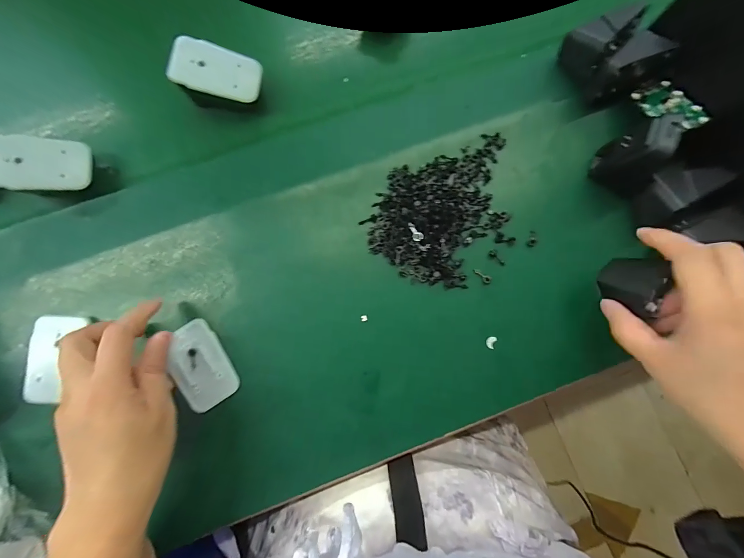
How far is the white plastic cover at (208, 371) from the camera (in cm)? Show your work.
Endpoints: (178, 329), (222, 402)
True size ≈ 7.0 cm
Size in pixels = √((222 − 178)² + (402 − 329)²) = 85 px
Focal length ≈ 330 px
Distance from the camera = focal length × true size / size in pixels = 330 × 7.0 / 85 = 27.2 cm
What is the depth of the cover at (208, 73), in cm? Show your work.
Endpoints: (169, 55), (262, 82)
True size ≈ 8.1 cm
Size in pixels = √((262 − 169)² + (82 − 55)²) = 97 px
Distance from the camera = focal length × true size / size in pixels = 330 × 8.1 / 97 = 27.6 cm
